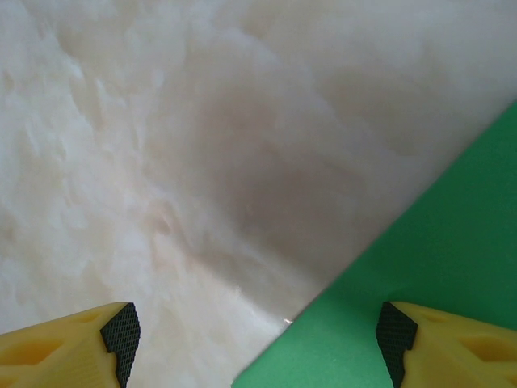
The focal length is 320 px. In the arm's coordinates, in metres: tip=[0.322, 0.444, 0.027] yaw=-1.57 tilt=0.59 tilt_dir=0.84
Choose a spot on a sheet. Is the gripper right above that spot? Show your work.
Sheet: at (436, 267)
Spot straight below the gripper: (282, 298)
Error right in the picture ≈ 0.046 m
Error up in the picture ≈ 0.016 m
Picture right, in the arm's axes = (cos(yaw), sin(yaw)) = (cos(-1.57), sin(-1.57)) = (0.001, -1.000)
Picture up, in the arm's axes = (-sin(yaw), cos(yaw)) = (1.000, 0.001)
Move = error right × picture right + error up × picture up = 0.046 × (0.001, -1.000) + 0.016 × (1.000, 0.001) = (0.016, -0.046) m
New position = tip + move = (0.322, 0.444) + (0.016, -0.046) = (0.338, 0.398) m
Distance to move = √(0.016² + (-0.046)²) = 0.049 m
Lined up (within 0.02 m)? 0.049 ≥ 0.02, so no
